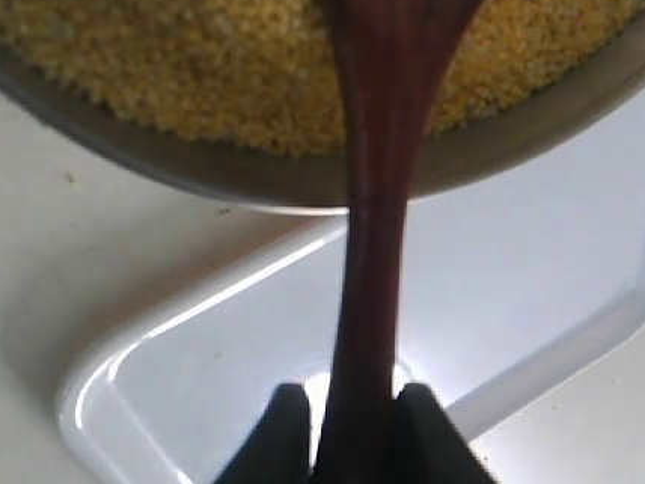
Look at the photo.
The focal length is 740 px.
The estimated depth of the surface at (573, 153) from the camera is 268 mm.
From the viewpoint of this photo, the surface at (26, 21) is 87 mm away.
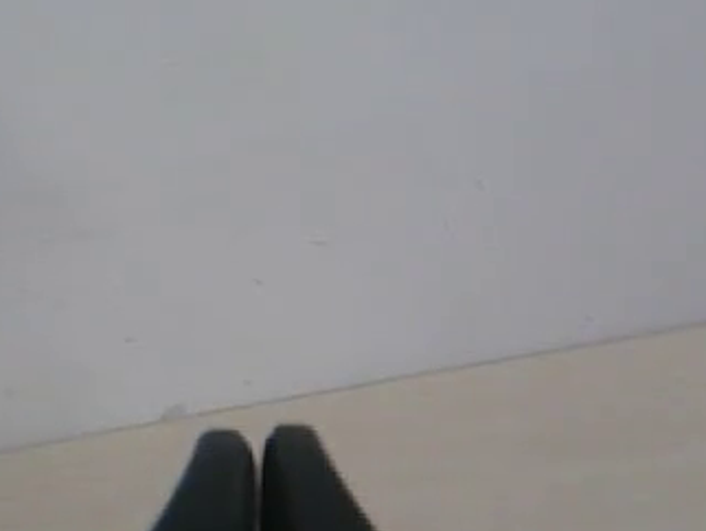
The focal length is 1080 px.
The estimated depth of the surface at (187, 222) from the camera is 667 mm.
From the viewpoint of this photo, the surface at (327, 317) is 700 mm away.
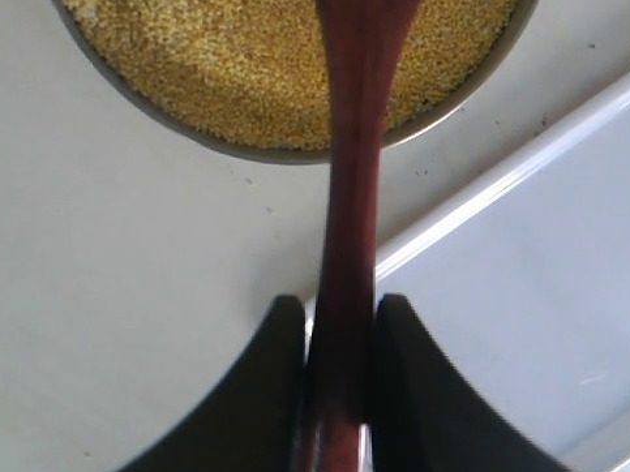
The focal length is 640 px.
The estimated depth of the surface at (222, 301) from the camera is 292 mm.
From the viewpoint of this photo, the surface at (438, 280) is 308 mm away.
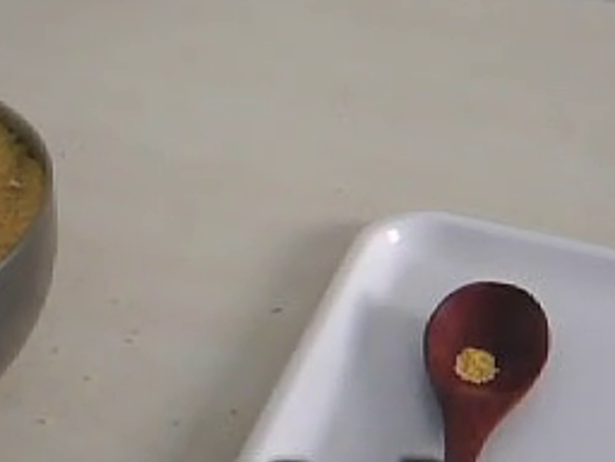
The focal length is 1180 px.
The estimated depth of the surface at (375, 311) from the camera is 422 mm.
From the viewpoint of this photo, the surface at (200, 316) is 420 mm away.
